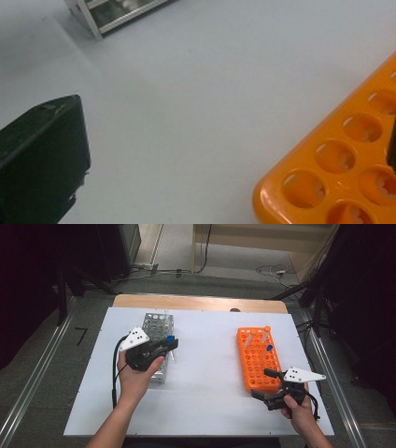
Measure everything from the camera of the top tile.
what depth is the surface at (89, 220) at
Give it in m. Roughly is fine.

Roughly 0.20 meters.

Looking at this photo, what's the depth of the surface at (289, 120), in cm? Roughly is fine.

22 centimeters or so.

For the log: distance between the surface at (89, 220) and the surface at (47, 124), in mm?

Best guess: 148 millimeters.

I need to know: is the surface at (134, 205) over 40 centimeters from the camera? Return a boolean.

false

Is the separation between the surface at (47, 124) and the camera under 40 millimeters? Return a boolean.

false

